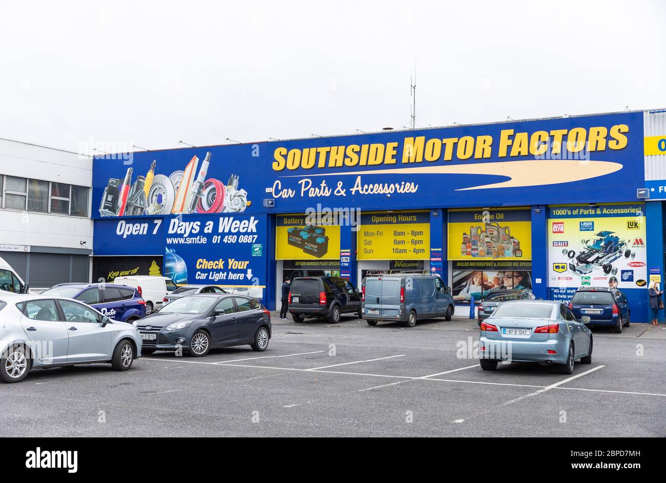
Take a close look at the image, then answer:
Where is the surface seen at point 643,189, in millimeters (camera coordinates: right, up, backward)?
(12714, 2131, -28141)

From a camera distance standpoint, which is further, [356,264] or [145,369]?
[356,264]

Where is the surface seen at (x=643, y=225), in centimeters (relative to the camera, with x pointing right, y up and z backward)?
(1291, 67, -2853)

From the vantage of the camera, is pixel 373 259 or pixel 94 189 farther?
pixel 94 189

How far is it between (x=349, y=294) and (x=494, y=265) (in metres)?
7.14

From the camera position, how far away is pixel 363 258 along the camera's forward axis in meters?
34.5

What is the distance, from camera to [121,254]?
40.3 m

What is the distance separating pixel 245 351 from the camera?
17547 millimetres

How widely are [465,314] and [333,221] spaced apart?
817 cm

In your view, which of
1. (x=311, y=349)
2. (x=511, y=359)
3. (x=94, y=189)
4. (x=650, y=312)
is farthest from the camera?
(x=94, y=189)

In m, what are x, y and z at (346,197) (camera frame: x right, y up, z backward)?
(0.66, 2.24, -34.66)

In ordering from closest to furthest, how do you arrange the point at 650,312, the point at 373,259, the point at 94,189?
the point at 650,312 → the point at 373,259 → the point at 94,189

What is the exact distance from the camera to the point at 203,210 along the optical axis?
1497 inches

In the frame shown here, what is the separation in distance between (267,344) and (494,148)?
58.5ft

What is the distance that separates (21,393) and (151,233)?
30.0 metres

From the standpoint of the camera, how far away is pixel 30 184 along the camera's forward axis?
3734cm

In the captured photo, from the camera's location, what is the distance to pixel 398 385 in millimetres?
11875

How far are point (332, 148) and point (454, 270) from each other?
29.1ft

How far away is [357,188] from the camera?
113 feet

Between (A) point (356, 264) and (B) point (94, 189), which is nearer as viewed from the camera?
(A) point (356, 264)

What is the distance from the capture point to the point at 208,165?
38031 mm

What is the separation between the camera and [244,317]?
1703 centimetres
